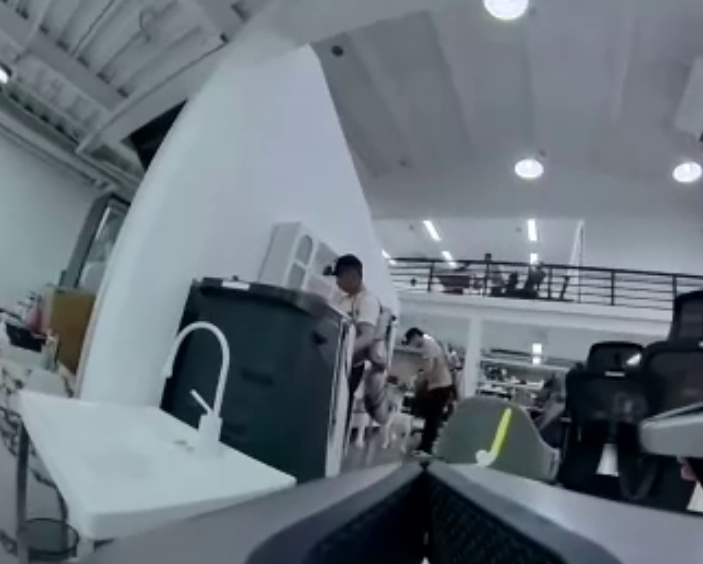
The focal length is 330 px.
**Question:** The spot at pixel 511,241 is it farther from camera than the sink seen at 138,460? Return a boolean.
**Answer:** True

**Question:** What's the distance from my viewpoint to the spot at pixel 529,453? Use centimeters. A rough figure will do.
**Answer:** 93

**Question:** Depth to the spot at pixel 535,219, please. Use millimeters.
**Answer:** 5992

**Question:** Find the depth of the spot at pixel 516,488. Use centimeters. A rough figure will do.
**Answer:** 8

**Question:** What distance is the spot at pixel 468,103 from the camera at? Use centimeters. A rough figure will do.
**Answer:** 513

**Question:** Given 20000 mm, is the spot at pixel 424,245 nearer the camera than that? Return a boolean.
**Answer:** True

